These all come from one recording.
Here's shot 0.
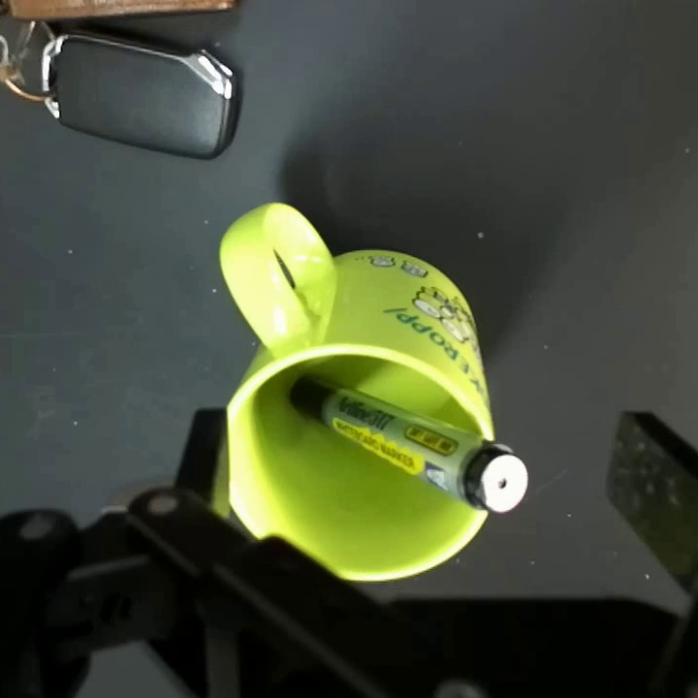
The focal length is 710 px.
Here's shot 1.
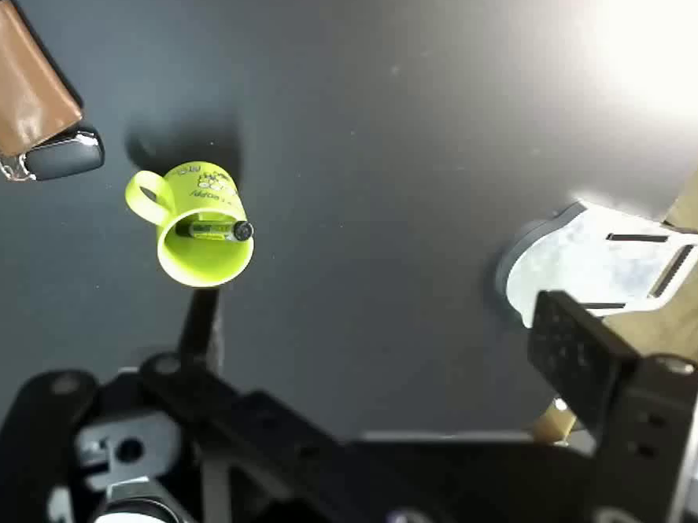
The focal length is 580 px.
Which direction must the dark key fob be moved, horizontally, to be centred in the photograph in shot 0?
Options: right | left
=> right
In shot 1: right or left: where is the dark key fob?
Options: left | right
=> left
